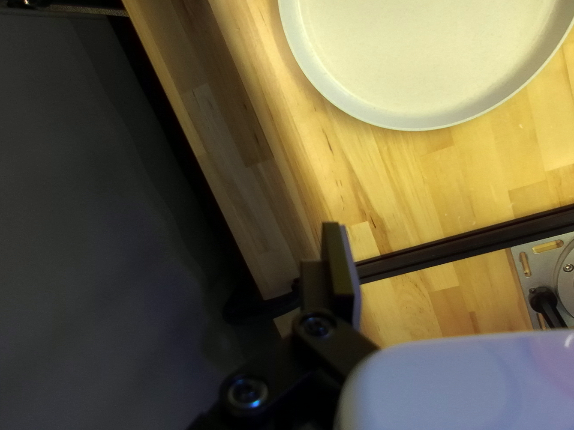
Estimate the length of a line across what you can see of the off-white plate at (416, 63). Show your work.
Real span ≈ 21.4 cm
Edges: (299, 65), (544, 65)
Apparent span = 544 − 299 = 245 px
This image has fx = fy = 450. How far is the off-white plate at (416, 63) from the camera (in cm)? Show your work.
Depth = focal length × real span ÷ apparent span = 450 × 21.4 ÷ 245 = 39.3 cm
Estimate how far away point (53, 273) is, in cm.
41.6
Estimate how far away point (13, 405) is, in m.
0.345
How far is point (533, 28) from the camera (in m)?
0.389
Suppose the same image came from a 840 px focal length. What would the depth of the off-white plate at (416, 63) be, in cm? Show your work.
Depth = focal length × real span ÷ apparent span = 840 × 21.4 ÷ 245 = 73.4 cm
